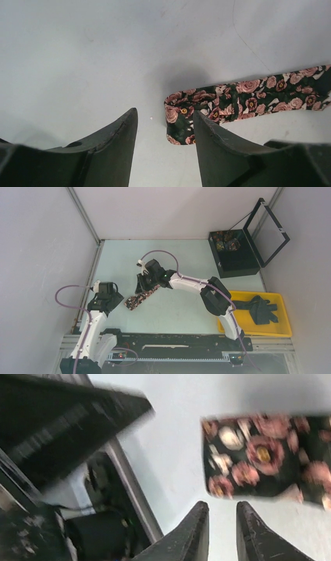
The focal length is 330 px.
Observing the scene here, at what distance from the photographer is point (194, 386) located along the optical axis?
30.2 centimetres

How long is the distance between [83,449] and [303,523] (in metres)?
0.157

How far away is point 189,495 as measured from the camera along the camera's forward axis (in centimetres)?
32.1

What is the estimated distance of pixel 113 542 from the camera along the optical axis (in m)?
0.379

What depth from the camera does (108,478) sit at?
41.7cm

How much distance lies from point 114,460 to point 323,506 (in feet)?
0.870

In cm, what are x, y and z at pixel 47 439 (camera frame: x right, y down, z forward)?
(-5.8, -1.5, 17.9)

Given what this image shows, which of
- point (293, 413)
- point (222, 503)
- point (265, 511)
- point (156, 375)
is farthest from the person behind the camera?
point (156, 375)

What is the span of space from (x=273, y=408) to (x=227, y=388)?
0.049 meters

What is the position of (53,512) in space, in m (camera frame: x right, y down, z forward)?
(-0.109, 0.045, 0.352)

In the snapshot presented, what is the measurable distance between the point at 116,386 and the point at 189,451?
0.142 meters

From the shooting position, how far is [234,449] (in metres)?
0.208

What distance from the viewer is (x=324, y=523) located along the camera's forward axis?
8.42 inches

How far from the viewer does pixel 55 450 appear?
18.1 cm

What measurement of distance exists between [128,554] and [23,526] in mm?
119

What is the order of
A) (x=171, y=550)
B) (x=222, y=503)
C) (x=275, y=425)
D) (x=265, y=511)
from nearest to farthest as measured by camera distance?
(x=171, y=550)
(x=275, y=425)
(x=265, y=511)
(x=222, y=503)

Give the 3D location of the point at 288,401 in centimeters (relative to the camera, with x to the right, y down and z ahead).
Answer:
(8.8, -4.8, 22.7)

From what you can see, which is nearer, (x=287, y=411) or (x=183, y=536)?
(x=183, y=536)

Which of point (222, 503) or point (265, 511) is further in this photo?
point (222, 503)

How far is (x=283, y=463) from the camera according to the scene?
0.191m

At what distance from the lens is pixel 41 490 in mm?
179

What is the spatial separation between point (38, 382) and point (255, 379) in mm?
154
